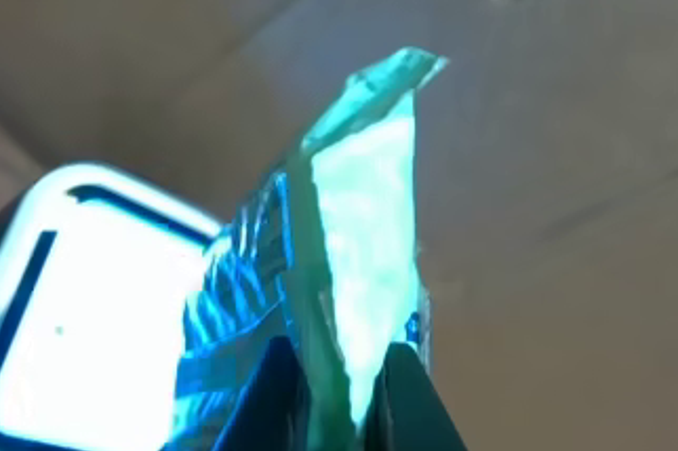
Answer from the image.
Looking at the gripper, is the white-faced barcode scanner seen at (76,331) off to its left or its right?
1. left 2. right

1

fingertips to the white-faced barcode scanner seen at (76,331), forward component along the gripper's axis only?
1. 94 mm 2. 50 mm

1

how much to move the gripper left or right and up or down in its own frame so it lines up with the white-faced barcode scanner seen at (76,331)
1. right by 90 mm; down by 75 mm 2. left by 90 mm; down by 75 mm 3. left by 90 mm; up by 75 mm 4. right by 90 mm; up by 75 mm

2

